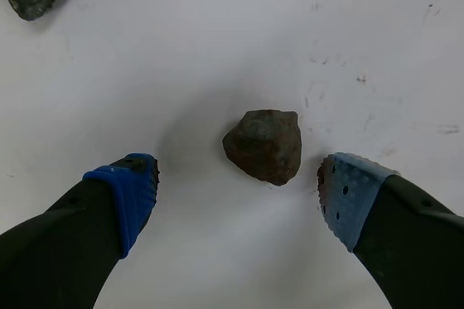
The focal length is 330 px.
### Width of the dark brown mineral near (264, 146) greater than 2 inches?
no

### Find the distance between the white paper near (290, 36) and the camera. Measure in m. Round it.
0.10

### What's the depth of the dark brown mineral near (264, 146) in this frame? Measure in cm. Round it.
10

